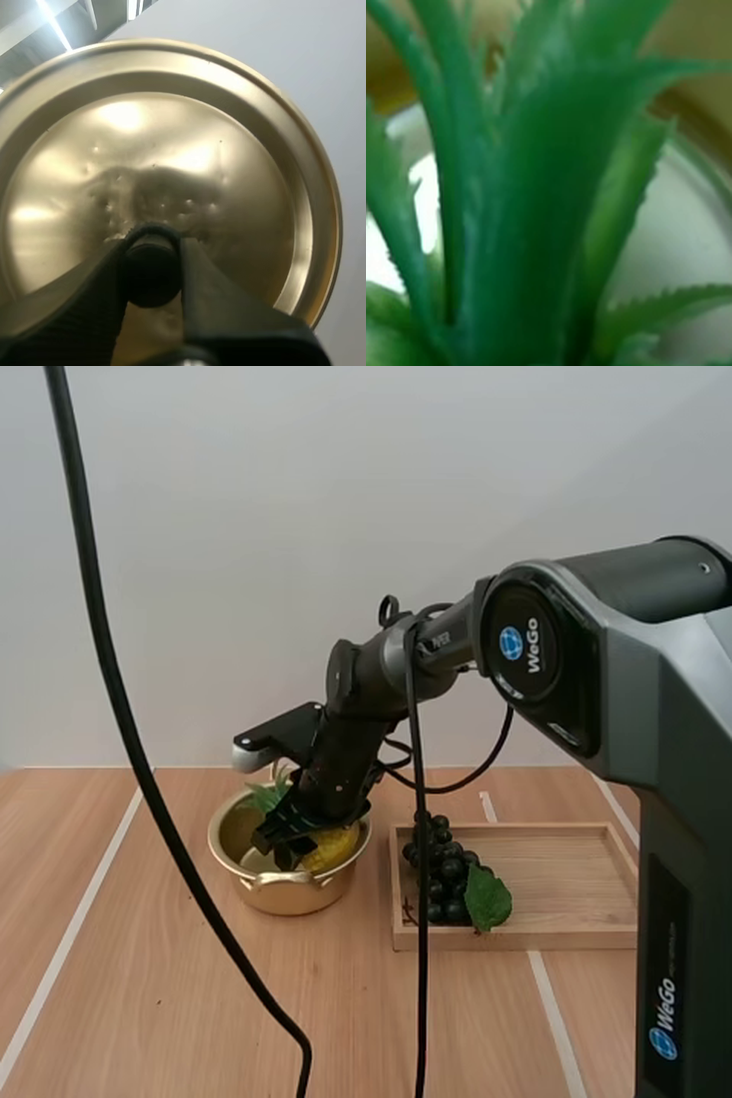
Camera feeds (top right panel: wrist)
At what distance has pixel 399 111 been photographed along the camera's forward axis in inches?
6.39

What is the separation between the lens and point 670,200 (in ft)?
0.508

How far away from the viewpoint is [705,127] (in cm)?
15.0

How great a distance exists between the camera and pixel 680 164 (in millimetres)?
155

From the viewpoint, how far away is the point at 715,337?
0.491 feet

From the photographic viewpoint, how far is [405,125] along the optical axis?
0.534 feet
